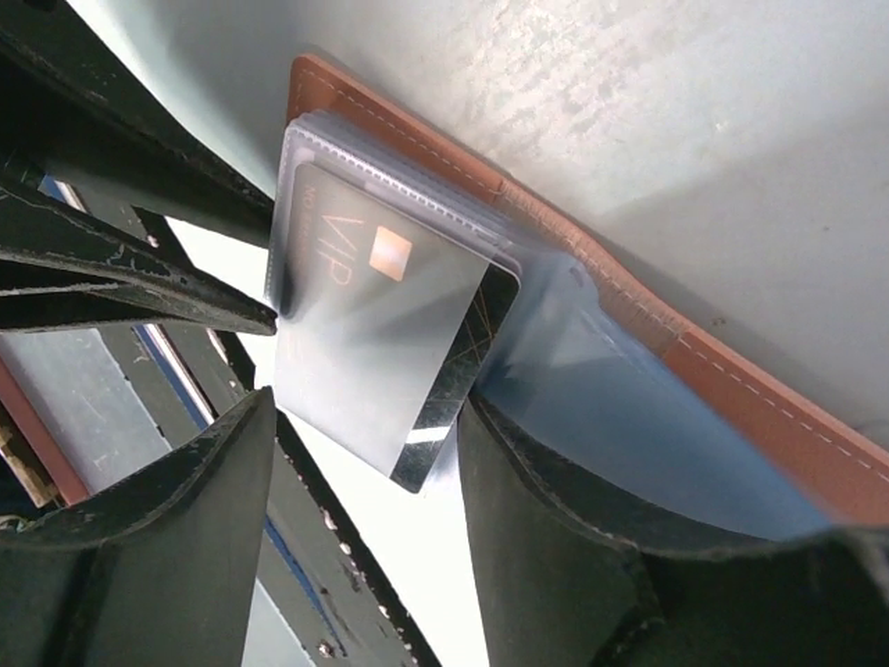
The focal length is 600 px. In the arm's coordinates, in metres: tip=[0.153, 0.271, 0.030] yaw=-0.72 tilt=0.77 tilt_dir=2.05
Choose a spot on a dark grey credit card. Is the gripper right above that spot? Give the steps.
Dark grey credit card: at (396, 302)
Where the gripper would land: (378, 390)
Gap right in the picture ~ 0.005 m
Gap up in the picture ~ 0.029 m
Picture right, in the arm's axes = (cos(yaw), sin(yaw)) = (cos(-0.72), sin(-0.72)) = (0.752, -0.659)
Picture up, in the arm's axes = (-sin(yaw), cos(yaw)) = (0.659, 0.752)
Move = gap right * picture right + gap up * picture up = 0.005 * (0.752, -0.659) + 0.029 * (0.659, 0.752) = (0.023, 0.019) m
Target = tip + move = (0.153, 0.271) + (0.023, 0.019) = (0.176, 0.290) m
Length of the move = sqrt(0.023**2 + 0.019**2) = 0.030 m
Lined up (within 0.02 m)? 0.030 >= 0.02, so no
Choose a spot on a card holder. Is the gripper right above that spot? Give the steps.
Card holder: at (861, 482)
Where the gripper would land: (378, 390)
Gap right in the picture ~ 0.092 m
Gap up in the picture ~ 0.025 m, ignoring height (the point only appears below the landing spot because of the viewpoint)
Picture right, in the arm's axes = (cos(yaw), sin(yaw)) = (cos(-0.72), sin(-0.72)) = (0.752, -0.659)
Picture up, in the arm's axes = (-sin(yaw), cos(yaw)) = (0.659, 0.752)
Move = gap right * picture right + gap up * picture up = 0.092 * (0.752, -0.659) + 0.025 * (0.659, 0.752) = (0.086, -0.042) m
Target = tip + move = (0.153, 0.271) + (0.086, -0.042) = (0.239, 0.229) m
Length of the move = sqrt(0.086**2 + (-0.042)**2) = 0.096 m
Lined up (within 0.02 m)? 0.096 >= 0.02, so no
